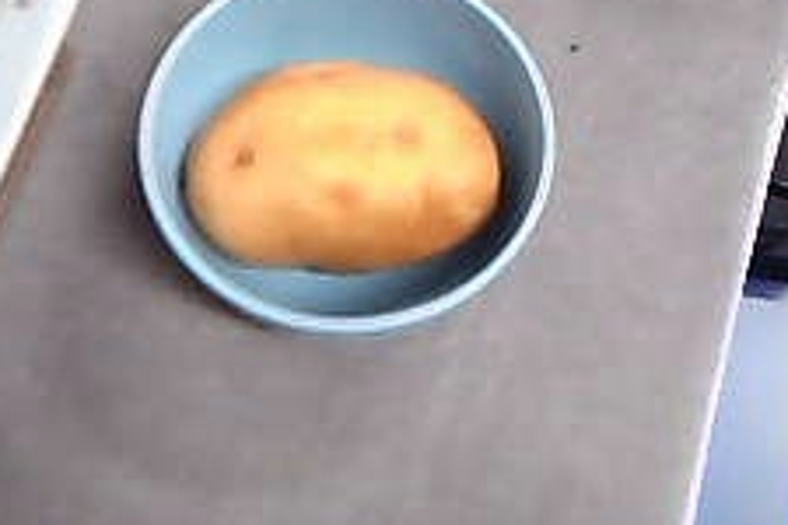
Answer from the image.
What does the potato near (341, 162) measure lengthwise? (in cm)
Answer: 9
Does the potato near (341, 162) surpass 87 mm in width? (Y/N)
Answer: N
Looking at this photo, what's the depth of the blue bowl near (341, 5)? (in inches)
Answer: 19
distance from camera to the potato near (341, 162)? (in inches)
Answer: 18
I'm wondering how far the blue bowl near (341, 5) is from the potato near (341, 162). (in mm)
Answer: 62
